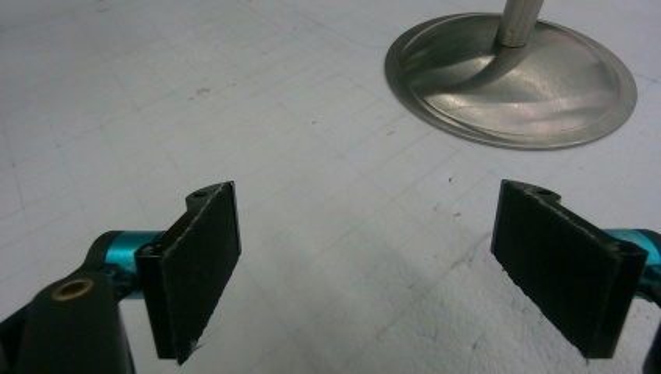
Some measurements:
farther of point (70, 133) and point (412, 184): point (70, 133)
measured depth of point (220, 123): 7.9in
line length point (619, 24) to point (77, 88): 15.2in
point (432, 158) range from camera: 6.8in
